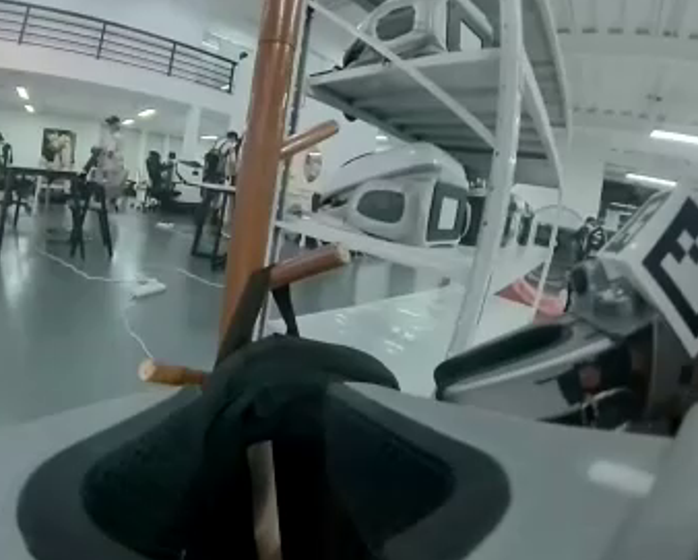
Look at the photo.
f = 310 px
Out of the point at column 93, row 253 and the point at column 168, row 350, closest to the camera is the point at column 168, row 350.
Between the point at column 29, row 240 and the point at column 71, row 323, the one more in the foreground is the point at column 71, row 323.
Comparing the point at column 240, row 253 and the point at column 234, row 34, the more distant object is the point at column 234, row 34.
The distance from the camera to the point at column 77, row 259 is 1.9 metres.
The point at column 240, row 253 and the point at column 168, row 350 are 1.3 metres apart.
